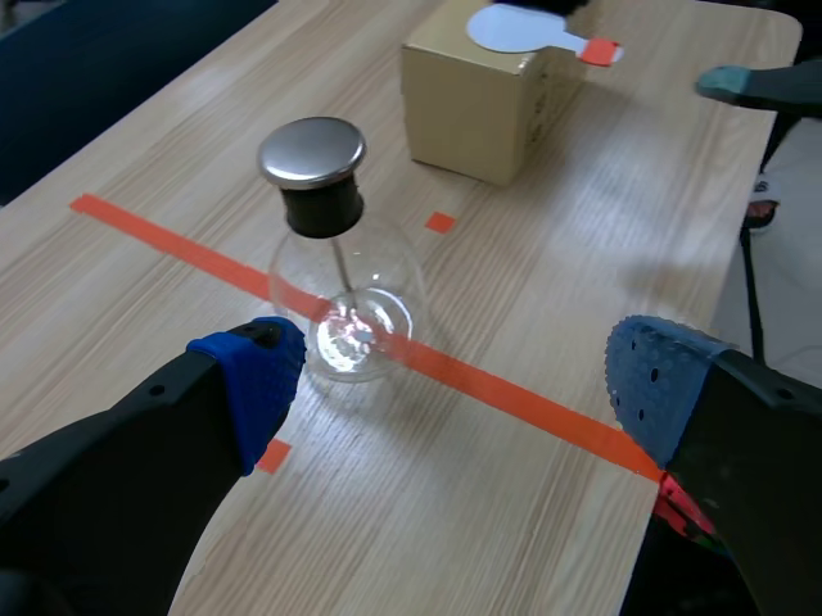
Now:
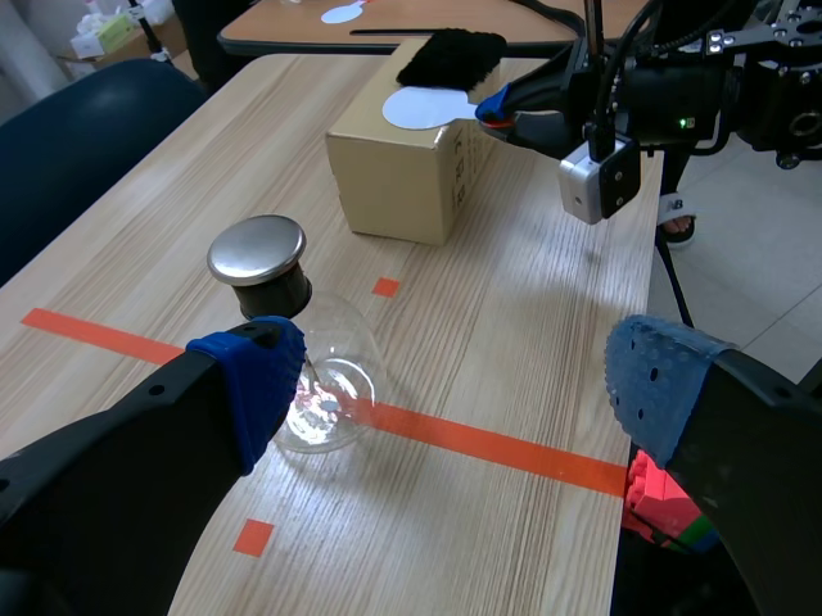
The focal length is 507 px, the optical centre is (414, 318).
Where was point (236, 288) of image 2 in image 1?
[284, 191]
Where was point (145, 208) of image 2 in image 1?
[203, 106]
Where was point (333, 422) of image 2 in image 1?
[364, 354]
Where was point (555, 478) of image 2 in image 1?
[589, 450]
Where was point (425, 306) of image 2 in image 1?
[479, 248]
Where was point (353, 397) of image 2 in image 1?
[389, 331]
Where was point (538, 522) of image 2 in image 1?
[563, 492]
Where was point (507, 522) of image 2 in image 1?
[531, 486]
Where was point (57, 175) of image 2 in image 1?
[119, 59]
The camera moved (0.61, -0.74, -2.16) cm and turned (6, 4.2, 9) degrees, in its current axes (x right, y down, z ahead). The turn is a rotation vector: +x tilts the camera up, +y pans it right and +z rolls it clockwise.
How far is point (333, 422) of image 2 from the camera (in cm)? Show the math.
In image 1: (364, 354)
Lens distortion: small
Corrected for the turn = (364, 354) rotated by (-6, -4.2, -9) degrees = (336, 419)
Shift in x = 336 - 333 = 3 px, too small to triangulate
Depth by eye ~ 34.7 cm
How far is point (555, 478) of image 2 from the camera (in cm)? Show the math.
In image 1: (589, 450)
Lens distortion: small
Corrected for the turn = (589, 450) rotated by (-6, -4.2, -9) degrees = (576, 478)
Shift in x = 576 - 555 = 21 px
Pixels from centre = 576 - 414 = 162 px
Depth = (focal length * move right - pixels from centre * move ahead) / shift = (507 * 0.61 - 162 * (-2.16)) / 21 = (309.27 - (-349.92)) / 21 = 659.19 / 21 = 31.4 cm
